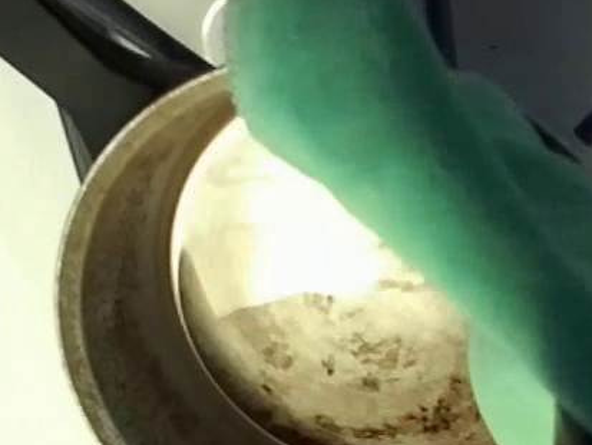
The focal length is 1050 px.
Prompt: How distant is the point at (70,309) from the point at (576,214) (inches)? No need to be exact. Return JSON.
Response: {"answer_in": 7}

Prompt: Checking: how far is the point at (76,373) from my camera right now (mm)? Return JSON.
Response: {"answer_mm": 304}

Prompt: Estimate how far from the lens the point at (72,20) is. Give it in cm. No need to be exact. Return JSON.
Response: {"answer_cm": 28}

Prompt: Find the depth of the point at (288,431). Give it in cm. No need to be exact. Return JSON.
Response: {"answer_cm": 36}

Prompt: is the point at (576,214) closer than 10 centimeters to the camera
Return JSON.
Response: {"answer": false}

